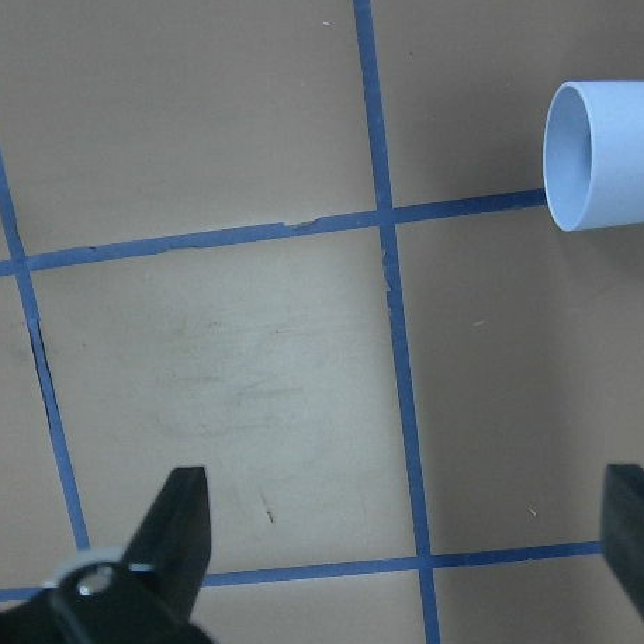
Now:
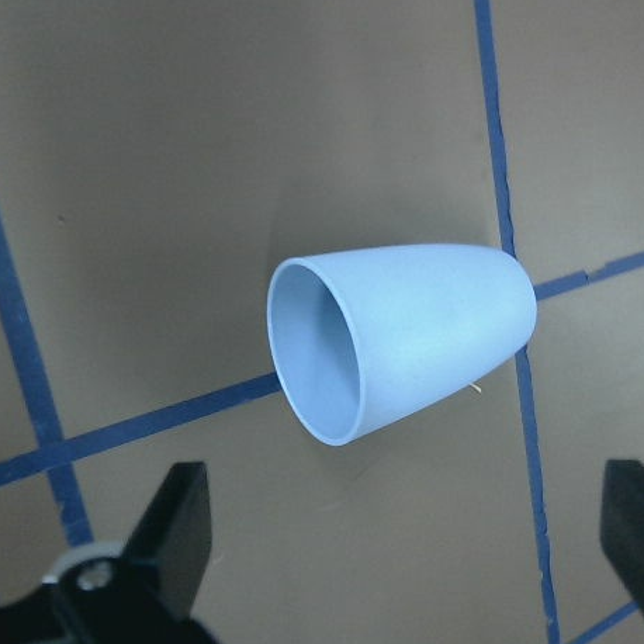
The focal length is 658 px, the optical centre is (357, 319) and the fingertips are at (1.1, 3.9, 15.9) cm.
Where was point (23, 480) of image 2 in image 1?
[365, 228]
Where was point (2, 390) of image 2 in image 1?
[361, 166]
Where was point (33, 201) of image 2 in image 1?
[396, 41]
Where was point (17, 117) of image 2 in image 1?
out of view
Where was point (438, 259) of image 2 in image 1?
out of view
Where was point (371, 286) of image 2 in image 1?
[620, 101]
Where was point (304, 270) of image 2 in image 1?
[573, 92]
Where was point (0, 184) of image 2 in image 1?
[378, 28]
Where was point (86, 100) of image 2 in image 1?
out of view
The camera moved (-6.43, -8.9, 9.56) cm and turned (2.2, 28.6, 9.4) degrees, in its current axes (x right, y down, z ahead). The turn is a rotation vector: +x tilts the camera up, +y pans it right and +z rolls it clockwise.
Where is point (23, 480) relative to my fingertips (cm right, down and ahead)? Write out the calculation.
Same point in image 1: (365, 228)
Lens distortion: small
Without the rotation = (365, 228) rotated by (-2.2, -28.6, -9.4) degrees = (-5, 273)
Parallax in y = 273 - 480 = -207 px
Pixels from centre = 273 - 319 = -46 px
Depth = (focal length * move down - pixels from centre * move ahead) / parallax = (658 * (-8.9) - (-46) * 9.56) / (-207) = (-5856.2 - (-439.76)) / (-207) = -5416.44 / (-207) = 26.2 cm
Right of the camera = (x - centre x) * depth / focal length = (23 - 357) * 26.2 / 658 = -13.3 cm
Down from the camera = (y - centre y) * depth / focal length = (480 - 319) * 26.2 / 658 = 6.4 cm
Offset = (right, down, depth) - fingertips = (-13.3, 6.4, 26.2) - (1.1, 3.9, 15.9) = (-14.4, 2.5, 10.3) cm
If I closed now, would that point be between the fingertips? no
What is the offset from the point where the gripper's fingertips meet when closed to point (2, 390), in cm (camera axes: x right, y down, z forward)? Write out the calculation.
Same point in image 1: (361, 166)
Lens distortion: small
Without the rotation = (361, 166) rotated by (-2.2, -28.6, -9.4) degrees = (-22, 204)
Parallax in y = 204 - 390 = -186 px
Pixels from centre = 204 - 319 = -115 px
Depth = (focal length * move down - pixels from centre * move ahead) / parallax = (658 * (-8.9) - (-115) * 9.56) / (-186) = (-5856.2 - (-1099.4)) / (-186) = -4756.8 / (-186) = 25.6 cm
Right of the camera = (x - centre x) * depth / focal length = (2 - 357) * 25.6 / 658 = -13.8 cm
Down from the camera = (y - centre y) * depth / focal length = (390 - 319) * 25.6 / 658 = 2.8 cm
Offset = (right, down, depth) - fingertips = (-13.8, 2.8, 25.6) - (1.1, 3.9, 15.9) = (-14.9, -1.1, 9.7) cm
If I closed now, would that point be between the fingertips? no
